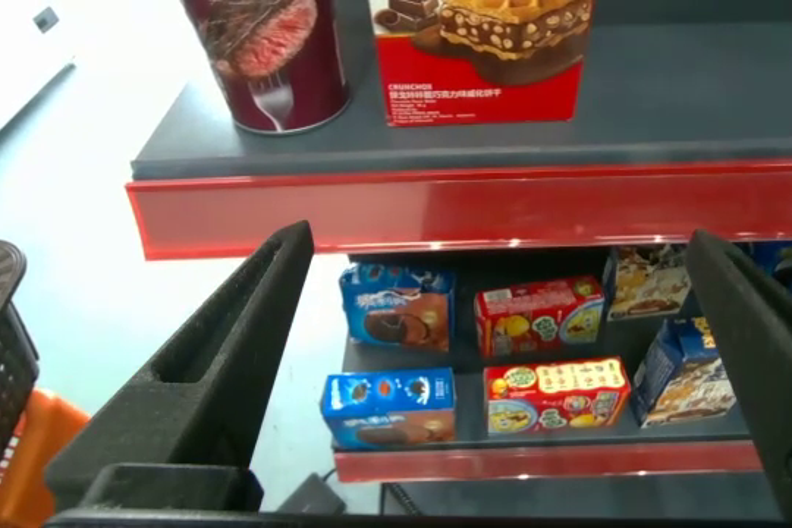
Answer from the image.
longest dimension the orange box seen at <546, 396>
A rough figure will do. Answer: 15 cm.
distance camera the orange box seen at <546, 396>
A rough figure will do. Answer: 49 cm.
Quick one: depth of the can? A rough figure will do. Answer: 21 cm.
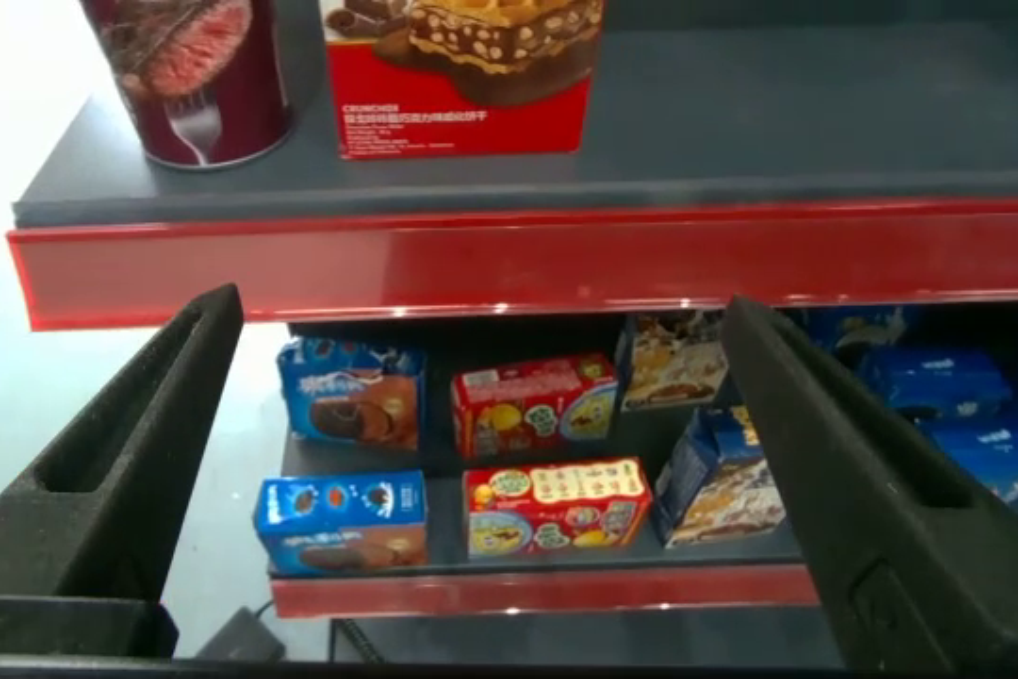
distance camera the orange box seen at <541, 508>
A rough figure will do. Answer: 50 cm.
Quick one: depth of the can? A rough figure will do. Answer: 21 cm.
